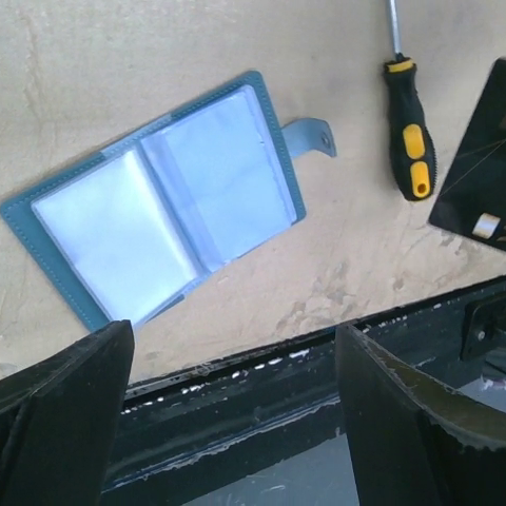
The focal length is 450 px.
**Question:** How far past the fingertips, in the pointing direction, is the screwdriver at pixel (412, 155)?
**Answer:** Roughly 0.180m.

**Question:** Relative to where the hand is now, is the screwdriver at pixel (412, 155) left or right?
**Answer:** It's right for the screwdriver at pixel (412, 155).

